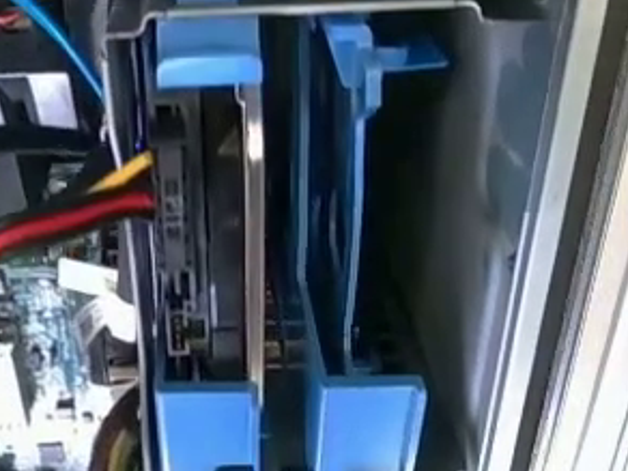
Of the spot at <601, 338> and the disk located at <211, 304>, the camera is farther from the spot at <601, 338>.
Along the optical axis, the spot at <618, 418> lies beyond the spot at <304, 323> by 221 mm.
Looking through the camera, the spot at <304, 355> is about 190 mm away.
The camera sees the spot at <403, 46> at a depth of 171 mm.
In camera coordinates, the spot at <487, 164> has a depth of 180 mm.
